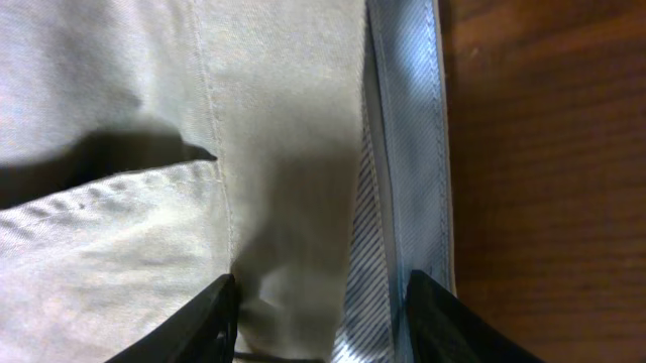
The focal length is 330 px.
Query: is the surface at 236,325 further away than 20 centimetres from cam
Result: no
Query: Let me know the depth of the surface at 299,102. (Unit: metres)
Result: The depth is 0.088 metres.
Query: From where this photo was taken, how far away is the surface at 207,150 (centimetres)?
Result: It's roughly 11.1 centimetres from the lens.
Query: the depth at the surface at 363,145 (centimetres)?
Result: Approximately 8.8 centimetres.
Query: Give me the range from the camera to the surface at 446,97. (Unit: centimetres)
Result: About 9.4 centimetres from the camera.
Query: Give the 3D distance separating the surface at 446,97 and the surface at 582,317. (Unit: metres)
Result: Roughly 0.069 metres in a straight line.
